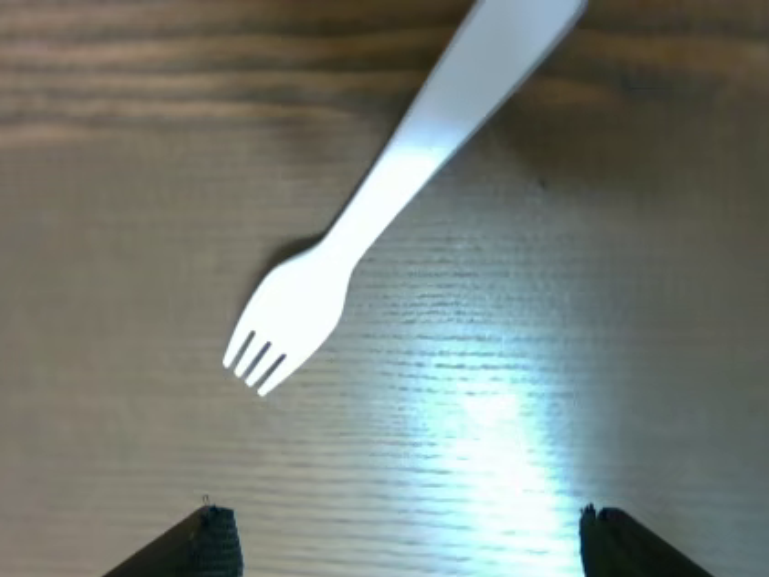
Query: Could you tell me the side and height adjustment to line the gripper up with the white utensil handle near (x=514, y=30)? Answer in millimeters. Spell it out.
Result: Thirty-one millimetres to the right, then seventy-five millimetres up
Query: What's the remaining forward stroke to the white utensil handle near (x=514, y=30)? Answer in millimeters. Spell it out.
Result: One hundred ten millimetres
